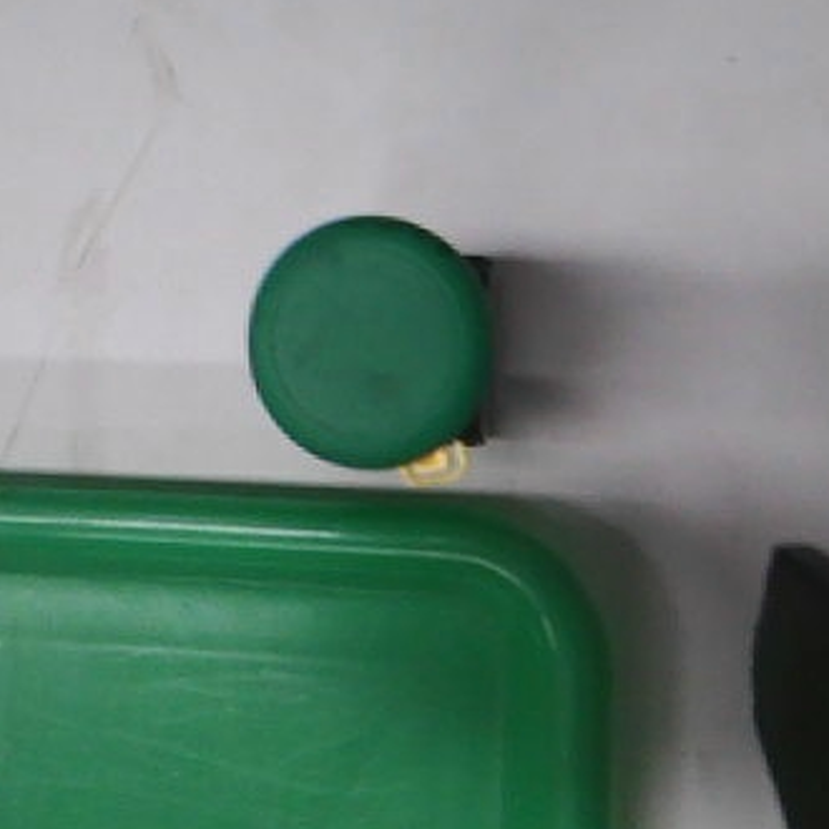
### What horizontal direction, left or right, takes the green button seen at [373, 347] to the green tray seen at [187, 702] in this picture?
A. left
B. right
A.

### Is the width of the green button seen at [373, 347] smaller than 2 centimetres?
A. No
B. Yes
A.

### can you tell me if the green button seen at [373, 347] is down or up from the green tray seen at [187, 702] in the picture?
A. up
B. down
A.

